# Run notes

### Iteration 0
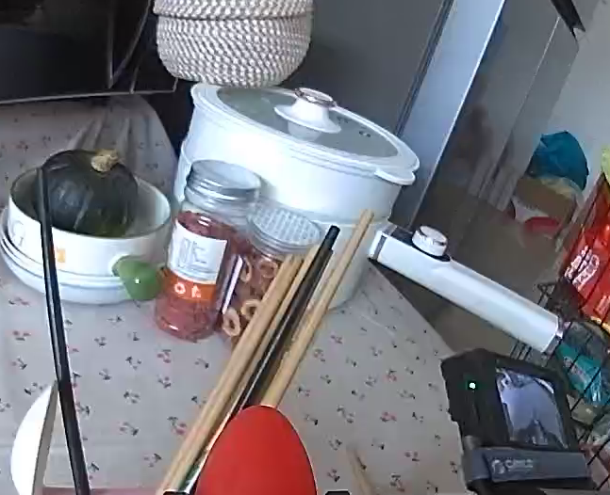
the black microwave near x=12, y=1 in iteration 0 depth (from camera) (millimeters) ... 497
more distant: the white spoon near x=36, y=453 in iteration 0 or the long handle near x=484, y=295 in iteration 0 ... long handle

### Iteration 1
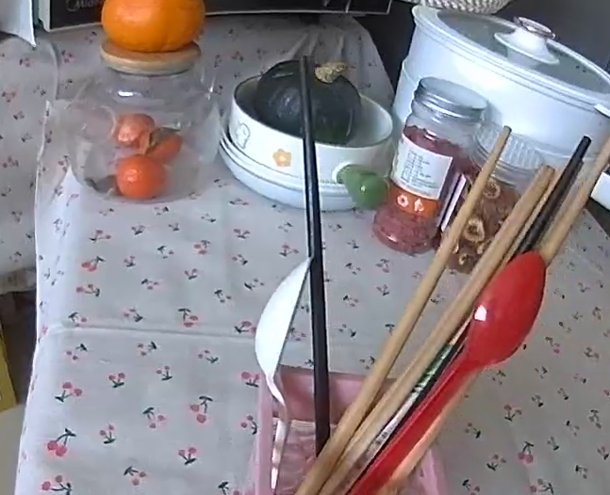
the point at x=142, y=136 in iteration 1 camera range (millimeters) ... 487
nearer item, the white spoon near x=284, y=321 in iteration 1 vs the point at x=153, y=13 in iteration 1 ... white spoon near x=284, y=321 in iteration 1
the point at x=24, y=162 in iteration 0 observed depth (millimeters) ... 639
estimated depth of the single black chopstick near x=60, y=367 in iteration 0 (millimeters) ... 208
